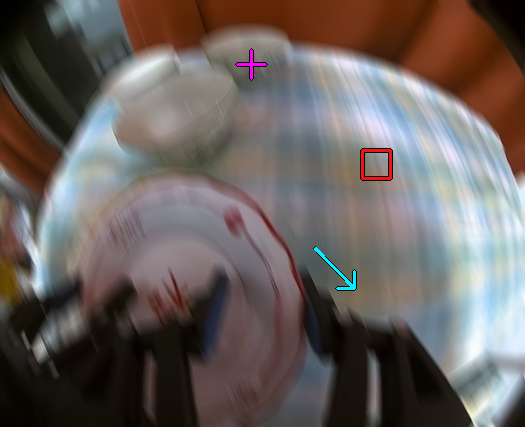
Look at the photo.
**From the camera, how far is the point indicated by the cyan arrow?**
16.3 centimeters

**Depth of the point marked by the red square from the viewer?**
20.4 centimeters

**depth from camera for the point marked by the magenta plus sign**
19.4 centimeters

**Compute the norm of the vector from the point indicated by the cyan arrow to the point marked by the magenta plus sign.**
27.5 centimeters

